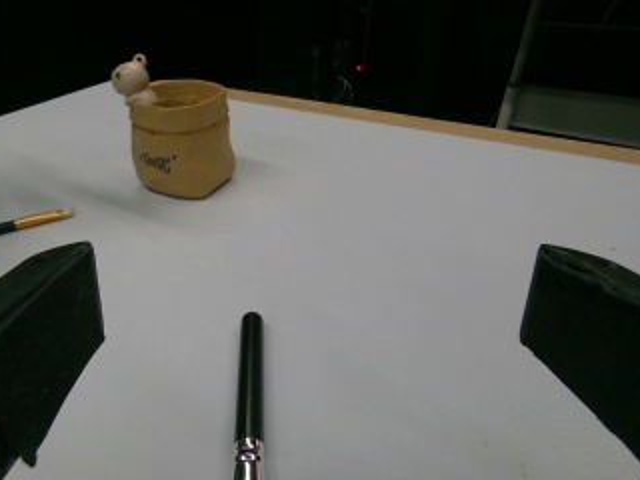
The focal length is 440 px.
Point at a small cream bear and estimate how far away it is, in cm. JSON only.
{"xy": [129, 79], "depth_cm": 31.6}
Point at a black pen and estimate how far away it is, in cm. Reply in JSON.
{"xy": [249, 385], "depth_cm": 18.8}
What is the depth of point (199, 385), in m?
0.204
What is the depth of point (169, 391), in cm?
20.2
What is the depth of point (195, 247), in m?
0.299
